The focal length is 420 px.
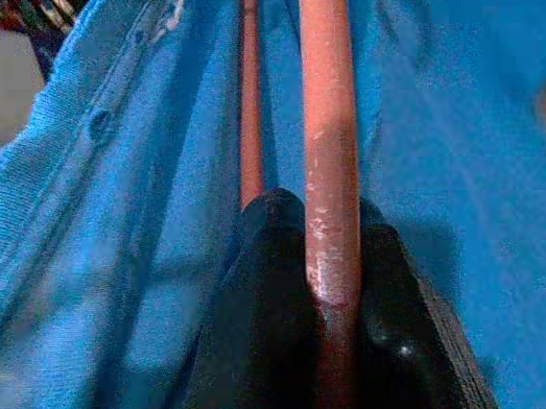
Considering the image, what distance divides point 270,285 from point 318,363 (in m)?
0.014

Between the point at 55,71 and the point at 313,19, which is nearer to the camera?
the point at 313,19

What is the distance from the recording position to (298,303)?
0.061 metres

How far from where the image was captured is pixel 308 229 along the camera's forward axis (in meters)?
0.068

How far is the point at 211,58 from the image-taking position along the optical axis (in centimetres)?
14.3

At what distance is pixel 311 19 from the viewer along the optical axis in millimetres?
80

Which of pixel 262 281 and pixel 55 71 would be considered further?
pixel 55 71

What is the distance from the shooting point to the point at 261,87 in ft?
0.464

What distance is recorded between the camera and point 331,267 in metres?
0.065

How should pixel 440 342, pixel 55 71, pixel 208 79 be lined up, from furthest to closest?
pixel 208 79
pixel 55 71
pixel 440 342

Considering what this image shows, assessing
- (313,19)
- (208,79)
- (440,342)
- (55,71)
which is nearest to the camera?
(440,342)

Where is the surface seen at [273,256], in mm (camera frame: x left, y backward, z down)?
(0, -66, 8)

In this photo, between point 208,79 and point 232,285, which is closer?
point 232,285

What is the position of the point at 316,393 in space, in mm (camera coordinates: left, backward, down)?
(-7, -63, 28)

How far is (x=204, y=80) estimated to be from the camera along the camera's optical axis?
13.7cm

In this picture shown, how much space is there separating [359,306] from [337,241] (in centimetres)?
1.0

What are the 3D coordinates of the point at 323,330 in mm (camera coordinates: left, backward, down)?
(-8, -64, 19)

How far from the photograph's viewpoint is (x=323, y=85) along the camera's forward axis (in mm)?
76

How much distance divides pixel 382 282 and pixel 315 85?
0.037 m

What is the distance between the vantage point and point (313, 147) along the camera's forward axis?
0.238 feet
